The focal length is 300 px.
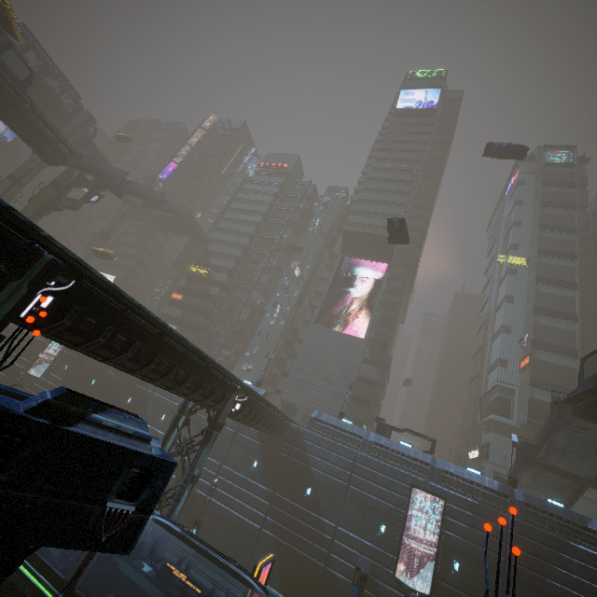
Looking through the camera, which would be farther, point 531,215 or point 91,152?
point 531,215

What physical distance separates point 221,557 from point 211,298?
4444cm

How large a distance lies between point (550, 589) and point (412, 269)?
1682 inches

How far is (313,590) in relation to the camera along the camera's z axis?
23.5 meters

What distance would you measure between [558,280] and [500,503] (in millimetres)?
40907

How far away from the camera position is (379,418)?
31500 millimetres

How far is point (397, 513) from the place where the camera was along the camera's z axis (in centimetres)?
2461

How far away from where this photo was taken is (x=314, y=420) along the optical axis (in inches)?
1193

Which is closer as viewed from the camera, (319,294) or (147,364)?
(147,364)

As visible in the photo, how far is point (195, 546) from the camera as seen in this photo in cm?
1262

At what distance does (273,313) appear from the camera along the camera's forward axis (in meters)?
48.1

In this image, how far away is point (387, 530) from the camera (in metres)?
24.4

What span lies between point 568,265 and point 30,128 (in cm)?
7821

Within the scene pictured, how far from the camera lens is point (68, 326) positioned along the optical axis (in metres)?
9.07

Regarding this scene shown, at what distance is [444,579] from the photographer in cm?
2220

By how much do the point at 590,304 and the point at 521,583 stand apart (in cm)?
4571

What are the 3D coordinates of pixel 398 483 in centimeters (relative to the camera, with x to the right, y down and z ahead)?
(861, 1590, 2562)

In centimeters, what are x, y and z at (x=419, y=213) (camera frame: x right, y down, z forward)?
(2379, -1681, 5878)

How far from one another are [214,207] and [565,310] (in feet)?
226

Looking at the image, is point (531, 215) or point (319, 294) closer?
point (319, 294)

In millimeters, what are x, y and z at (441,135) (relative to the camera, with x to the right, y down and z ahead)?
(33458, -38036, 69750)

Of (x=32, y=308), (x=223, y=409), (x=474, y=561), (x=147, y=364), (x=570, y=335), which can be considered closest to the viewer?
(x=32, y=308)

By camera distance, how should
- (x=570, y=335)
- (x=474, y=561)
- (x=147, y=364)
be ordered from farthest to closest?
(x=570, y=335)
(x=474, y=561)
(x=147, y=364)
